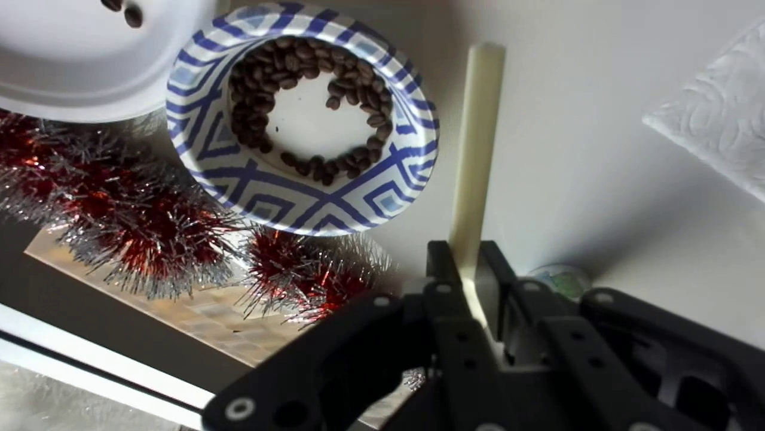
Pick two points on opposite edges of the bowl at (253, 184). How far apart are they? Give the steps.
Physical span ≈ 14.3 cm
Edges: (174, 62), (429, 176)
Apparent span = √((429 − 174)² + (176 − 62)²) = 279 px
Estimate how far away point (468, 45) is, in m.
0.239
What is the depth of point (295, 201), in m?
0.298
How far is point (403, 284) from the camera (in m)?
0.410
